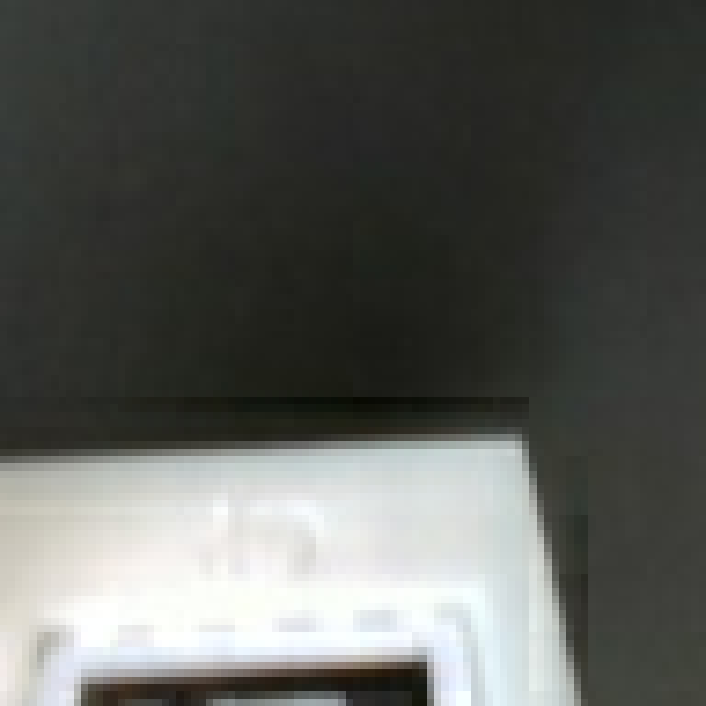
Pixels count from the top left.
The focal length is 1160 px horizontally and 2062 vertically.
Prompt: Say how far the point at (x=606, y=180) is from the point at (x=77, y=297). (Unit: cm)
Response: 4.8

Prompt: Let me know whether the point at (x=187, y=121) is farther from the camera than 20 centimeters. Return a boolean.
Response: False

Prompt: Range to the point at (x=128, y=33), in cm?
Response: 10.1

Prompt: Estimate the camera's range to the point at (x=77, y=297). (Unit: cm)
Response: 10.5

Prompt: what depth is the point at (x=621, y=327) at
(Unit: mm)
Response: 107

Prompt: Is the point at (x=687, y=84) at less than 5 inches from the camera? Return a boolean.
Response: True

